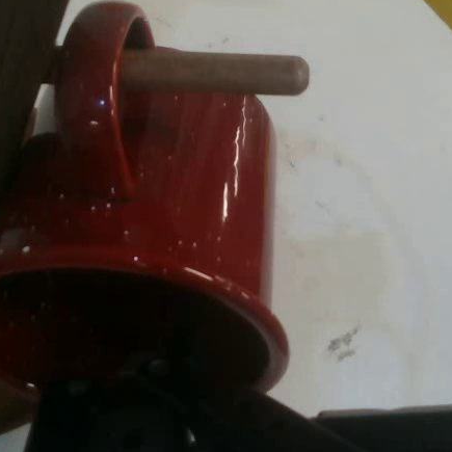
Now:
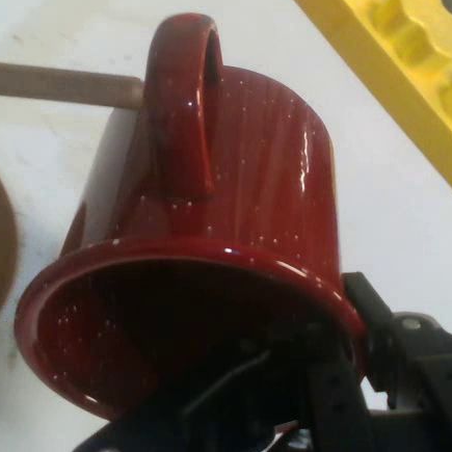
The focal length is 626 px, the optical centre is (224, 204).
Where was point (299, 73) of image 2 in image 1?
[405, 44]
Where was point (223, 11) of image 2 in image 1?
out of view
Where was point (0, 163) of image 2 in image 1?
hidden
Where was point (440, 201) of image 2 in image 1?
out of view
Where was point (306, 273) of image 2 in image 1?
moved
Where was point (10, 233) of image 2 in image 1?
hidden
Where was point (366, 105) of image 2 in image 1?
out of view
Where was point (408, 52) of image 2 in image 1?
out of view
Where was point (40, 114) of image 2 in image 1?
hidden
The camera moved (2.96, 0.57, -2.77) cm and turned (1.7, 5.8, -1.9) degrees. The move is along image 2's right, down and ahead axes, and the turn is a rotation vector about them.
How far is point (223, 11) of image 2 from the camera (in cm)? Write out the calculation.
Match in image 1: out of view, so can't triangulate
Depth ≈ 50.5 cm
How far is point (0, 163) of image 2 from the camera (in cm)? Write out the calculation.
Match in image 1: hidden, so can't triangulate
Depth ≈ 33.4 cm
